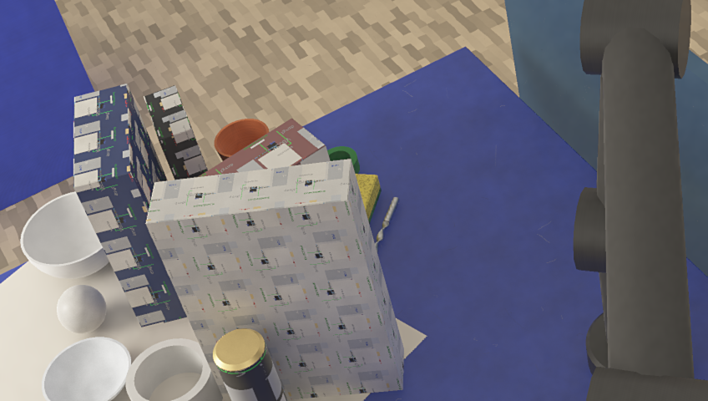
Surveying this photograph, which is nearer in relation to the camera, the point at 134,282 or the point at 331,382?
the point at 331,382

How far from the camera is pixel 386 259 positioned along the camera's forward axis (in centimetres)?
155.3

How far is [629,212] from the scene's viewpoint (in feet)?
3.411

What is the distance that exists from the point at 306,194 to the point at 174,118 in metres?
0.360

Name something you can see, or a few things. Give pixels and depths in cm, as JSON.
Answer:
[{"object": "box", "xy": [123, 197], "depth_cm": 141.3}]

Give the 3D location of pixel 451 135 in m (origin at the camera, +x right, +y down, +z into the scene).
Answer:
(0.122, -0.081, 1.681)

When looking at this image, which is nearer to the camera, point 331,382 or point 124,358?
point 331,382

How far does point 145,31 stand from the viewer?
139.34 inches

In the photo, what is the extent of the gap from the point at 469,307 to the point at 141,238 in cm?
36.7

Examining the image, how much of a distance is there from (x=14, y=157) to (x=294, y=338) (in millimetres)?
1866

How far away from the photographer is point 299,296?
4.312 feet

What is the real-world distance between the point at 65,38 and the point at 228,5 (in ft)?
2.255

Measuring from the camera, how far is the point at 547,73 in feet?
5.852

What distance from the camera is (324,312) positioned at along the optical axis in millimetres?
1330

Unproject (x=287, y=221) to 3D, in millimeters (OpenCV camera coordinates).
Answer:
(-61, 20, 1241)

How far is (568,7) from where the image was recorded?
1625 mm

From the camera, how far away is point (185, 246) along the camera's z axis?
50.00 inches
